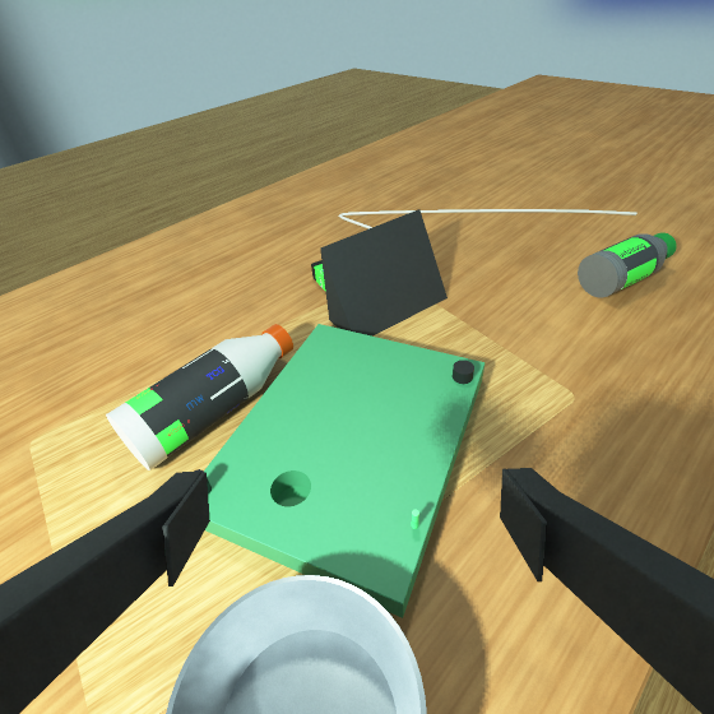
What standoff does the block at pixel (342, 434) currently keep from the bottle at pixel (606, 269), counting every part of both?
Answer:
18.4 centimetres
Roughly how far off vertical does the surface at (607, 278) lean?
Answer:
0°
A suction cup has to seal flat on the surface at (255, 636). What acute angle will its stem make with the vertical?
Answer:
71°
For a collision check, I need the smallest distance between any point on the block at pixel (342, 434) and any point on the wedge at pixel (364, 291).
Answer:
0.7 centimetres
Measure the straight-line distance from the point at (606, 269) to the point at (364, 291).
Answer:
25.1 centimetres
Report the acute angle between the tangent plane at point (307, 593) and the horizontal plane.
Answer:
84°
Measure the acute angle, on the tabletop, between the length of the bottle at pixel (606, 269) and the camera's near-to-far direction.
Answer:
63°
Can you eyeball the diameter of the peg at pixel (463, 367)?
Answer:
1.7 centimetres
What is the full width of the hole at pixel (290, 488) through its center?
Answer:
2.9 centimetres
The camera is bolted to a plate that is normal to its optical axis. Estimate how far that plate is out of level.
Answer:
48°
